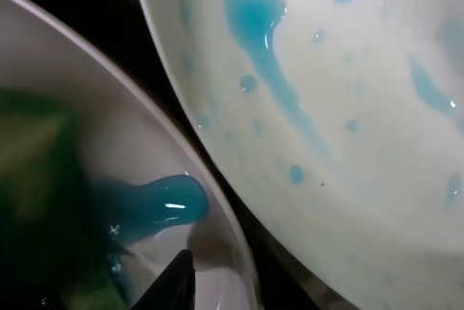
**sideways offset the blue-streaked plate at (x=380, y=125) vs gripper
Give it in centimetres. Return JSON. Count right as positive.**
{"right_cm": 4.0}

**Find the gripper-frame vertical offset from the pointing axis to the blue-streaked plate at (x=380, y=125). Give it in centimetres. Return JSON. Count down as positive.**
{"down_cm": -4.5}

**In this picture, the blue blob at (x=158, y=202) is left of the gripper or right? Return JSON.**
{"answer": "left"}

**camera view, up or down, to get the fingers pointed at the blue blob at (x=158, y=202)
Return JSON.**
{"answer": "up"}

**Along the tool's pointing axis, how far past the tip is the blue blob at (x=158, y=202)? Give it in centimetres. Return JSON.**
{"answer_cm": 1.0}

